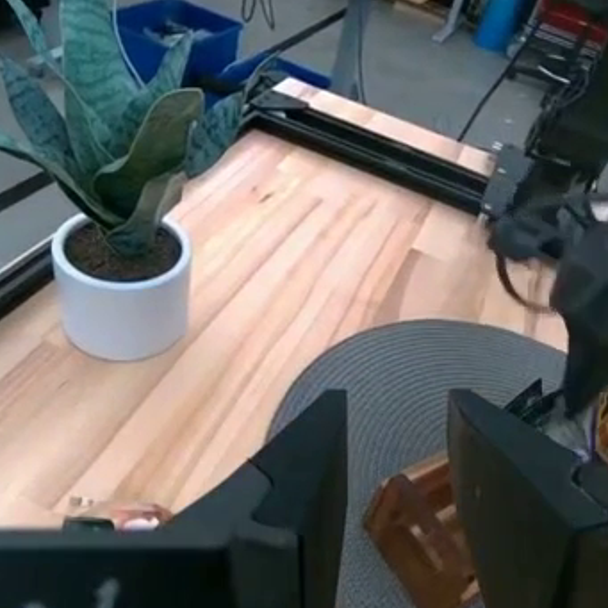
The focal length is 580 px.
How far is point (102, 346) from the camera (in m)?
0.418
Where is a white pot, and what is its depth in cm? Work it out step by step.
Position in the image: (125, 316)
Edges: (57, 287), (188, 287)
Apparent size = 188 - 57 = 131 px
Real size ~ 8.7 cm
Distance from the camera = focal length * real size / apparent size = 580 * 8.7 / 131 = 38.5 cm
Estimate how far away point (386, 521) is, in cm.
35.2
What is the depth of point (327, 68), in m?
3.120
